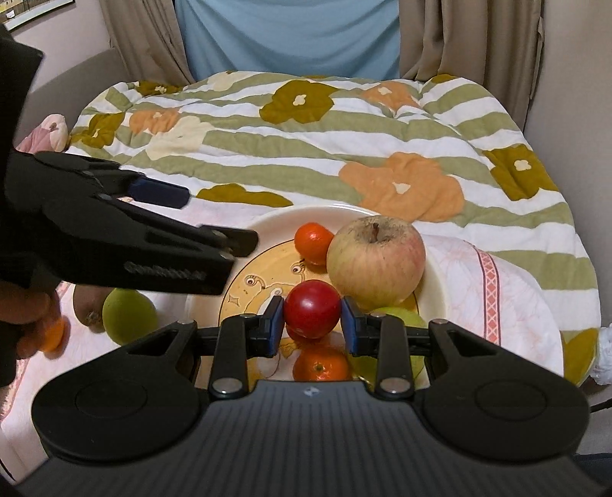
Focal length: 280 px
[request] What is the depth value of the small red tomato near (312, 306)? Use cm.
[reply] 13.0 cm
[request] Does the brown fruit near (88, 310) sit beyond the 8 cm mark from the camera? Yes or no?
[reply] yes
[request] Distance of the flowered striped quilt near (344, 134) from the lens? Use cm.
[reply] 69.7 cm
[request] Please tell me the depth of the tangerine near (312, 243) as seen from the camera. Use cm.
[reply] 23.0 cm
[request] Compared with the cream plate near (264, 224), is the large yellow-red apple near (377, 260) farther from the camera? Yes or no?
[reply] no
[request] From this vantage point, how far off is the spot at (158, 22)? Use cm.
[reply] 98.2 cm
[request] Is the spot at (494, 322) further back in the scene than the spot at (236, 216)? Yes or no?
[reply] no
[request] Under 50 cm from the camera, the spot at (375, 88)? Yes or no?
[reply] no
